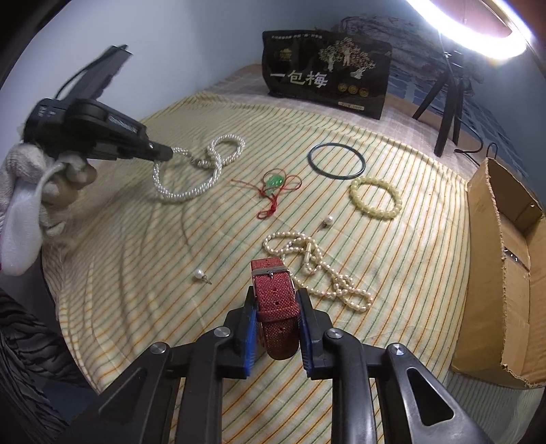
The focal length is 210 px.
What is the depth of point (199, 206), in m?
0.21
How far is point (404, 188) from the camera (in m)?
0.21
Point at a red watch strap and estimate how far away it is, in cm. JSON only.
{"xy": [277, 313], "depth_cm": 9.8}
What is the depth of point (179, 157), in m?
0.26
